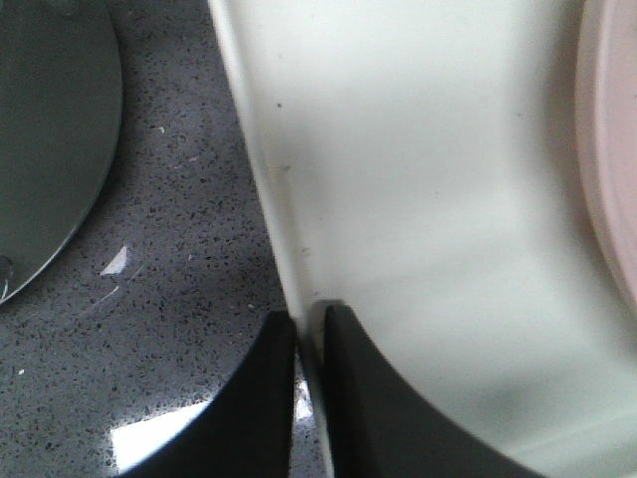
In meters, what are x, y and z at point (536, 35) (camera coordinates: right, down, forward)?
(0.069, -0.055, 0.149)

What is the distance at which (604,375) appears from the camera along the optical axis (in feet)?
0.504

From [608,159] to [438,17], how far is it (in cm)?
6.3

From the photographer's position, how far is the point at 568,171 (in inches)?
6.09

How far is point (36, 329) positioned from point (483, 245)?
0.233m

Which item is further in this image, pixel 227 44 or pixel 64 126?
pixel 64 126

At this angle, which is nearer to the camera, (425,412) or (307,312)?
(425,412)

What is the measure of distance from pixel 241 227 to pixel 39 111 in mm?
113

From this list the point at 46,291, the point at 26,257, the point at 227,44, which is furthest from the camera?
the point at 46,291

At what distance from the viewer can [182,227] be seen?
27.0 cm

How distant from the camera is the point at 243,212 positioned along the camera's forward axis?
0.895 ft

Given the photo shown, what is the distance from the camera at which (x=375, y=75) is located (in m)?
0.141

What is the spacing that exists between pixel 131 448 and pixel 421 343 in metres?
0.188

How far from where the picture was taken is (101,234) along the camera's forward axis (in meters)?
0.268

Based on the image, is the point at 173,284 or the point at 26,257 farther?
the point at 173,284

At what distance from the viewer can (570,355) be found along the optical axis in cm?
15.3

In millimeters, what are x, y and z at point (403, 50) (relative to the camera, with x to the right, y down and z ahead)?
(28, -48, 142)

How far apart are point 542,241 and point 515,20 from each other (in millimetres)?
67

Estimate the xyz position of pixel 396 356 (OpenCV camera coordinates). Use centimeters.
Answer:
(2.7, 4.1, 14.6)

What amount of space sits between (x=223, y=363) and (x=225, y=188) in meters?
0.095

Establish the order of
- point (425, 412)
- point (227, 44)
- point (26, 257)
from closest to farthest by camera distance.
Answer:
1. point (425, 412)
2. point (227, 44)
3. point (26, 257)

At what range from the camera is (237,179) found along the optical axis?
275 millimetres

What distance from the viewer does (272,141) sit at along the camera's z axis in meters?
0.139
